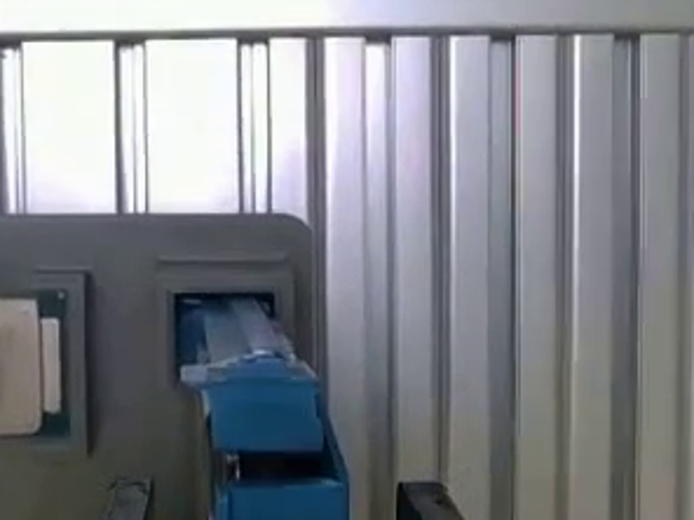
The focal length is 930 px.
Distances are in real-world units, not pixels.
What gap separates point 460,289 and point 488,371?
1.11 inches

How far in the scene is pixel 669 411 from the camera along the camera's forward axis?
0.320 meters

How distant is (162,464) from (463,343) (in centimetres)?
10.4

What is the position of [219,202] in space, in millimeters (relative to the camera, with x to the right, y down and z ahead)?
(-41, -18, 292)

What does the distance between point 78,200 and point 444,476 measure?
148 millimetres

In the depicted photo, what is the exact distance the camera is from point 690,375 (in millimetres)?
320

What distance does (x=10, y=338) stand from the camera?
26.6 centimetres

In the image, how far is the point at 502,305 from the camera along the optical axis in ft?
1.013

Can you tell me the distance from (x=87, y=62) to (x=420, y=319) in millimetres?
135

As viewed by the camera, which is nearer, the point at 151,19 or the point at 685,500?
the point at 151,19

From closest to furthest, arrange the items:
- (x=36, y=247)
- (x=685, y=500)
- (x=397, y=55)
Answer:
(x=36, y=247) < (x=397, y=55) < (x=685, y=500)

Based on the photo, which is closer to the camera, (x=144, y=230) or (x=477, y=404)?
(x=144, y=230)

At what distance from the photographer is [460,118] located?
303mm

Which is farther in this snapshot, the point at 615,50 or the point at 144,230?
the point at 615,50

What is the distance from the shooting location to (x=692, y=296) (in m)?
0.318

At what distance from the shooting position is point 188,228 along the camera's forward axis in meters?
0.285

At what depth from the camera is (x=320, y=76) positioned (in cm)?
29.5

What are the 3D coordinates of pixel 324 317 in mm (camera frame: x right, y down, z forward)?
(-8, 18, 300)

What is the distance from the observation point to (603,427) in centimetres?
31.7

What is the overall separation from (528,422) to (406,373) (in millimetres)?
43

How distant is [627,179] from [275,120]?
0.377ft

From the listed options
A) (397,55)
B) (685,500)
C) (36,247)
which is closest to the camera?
(36,247)

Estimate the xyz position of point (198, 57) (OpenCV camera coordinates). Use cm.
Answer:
(-4.7, -6.5, 28.8)
